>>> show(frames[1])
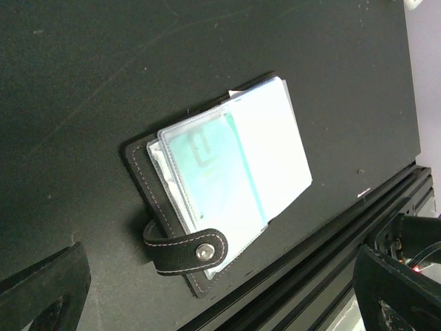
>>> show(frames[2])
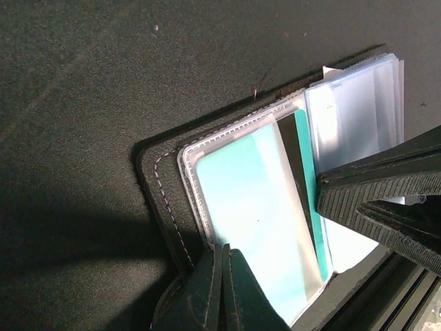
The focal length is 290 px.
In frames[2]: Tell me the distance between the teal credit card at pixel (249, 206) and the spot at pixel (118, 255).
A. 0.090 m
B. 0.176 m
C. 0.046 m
C
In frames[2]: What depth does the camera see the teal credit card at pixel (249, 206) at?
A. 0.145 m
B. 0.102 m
B
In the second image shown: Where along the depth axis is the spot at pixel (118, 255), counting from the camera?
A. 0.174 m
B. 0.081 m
B
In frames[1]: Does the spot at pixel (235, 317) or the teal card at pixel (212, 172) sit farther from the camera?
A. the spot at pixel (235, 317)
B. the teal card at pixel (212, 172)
A
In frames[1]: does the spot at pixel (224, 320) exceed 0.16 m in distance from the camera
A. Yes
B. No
A
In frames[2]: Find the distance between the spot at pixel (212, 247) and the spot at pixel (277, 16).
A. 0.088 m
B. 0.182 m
A
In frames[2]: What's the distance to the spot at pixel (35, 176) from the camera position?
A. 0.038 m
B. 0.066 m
B
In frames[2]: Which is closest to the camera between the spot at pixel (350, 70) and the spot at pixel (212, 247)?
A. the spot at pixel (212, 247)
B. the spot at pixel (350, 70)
A
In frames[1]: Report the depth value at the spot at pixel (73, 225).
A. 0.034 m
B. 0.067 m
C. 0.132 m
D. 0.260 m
C
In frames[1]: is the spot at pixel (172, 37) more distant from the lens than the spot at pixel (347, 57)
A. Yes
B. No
B
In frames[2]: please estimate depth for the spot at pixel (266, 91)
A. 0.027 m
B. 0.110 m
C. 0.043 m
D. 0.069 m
B
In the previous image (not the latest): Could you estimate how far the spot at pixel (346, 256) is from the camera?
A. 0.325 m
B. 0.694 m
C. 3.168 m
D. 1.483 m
A
